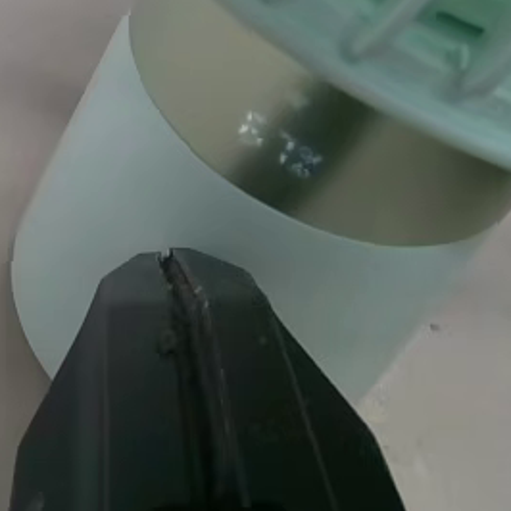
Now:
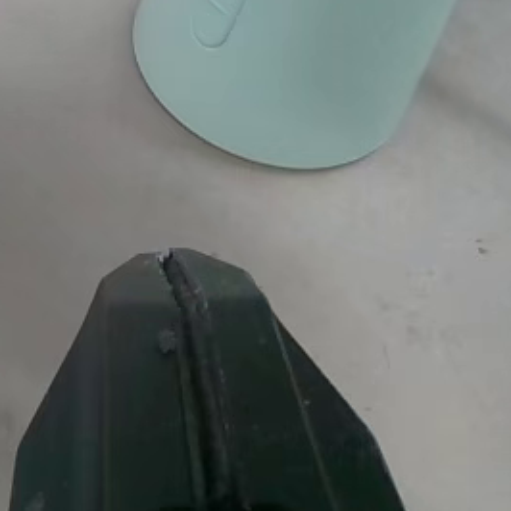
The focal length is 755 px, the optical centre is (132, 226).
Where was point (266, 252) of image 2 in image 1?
hidden
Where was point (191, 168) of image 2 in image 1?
hidden
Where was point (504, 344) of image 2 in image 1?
[483, 462]
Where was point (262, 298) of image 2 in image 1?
on the gripper
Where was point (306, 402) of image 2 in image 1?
on the gripper
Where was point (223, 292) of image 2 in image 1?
on the gripper
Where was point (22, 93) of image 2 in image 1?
out of view
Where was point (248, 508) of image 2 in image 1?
on the gripper
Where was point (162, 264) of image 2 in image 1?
on the gripper
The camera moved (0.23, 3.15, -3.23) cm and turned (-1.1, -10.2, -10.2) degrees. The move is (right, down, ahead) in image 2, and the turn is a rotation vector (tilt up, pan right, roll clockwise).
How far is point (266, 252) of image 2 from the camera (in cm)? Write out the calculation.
Match in image 1: hidden, so can't triangulate
Depth ≈ 17.1 cm
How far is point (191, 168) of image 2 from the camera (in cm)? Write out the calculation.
Match in image 1: hidden, so can't triangulate
Depth ≈ 18.2 cm
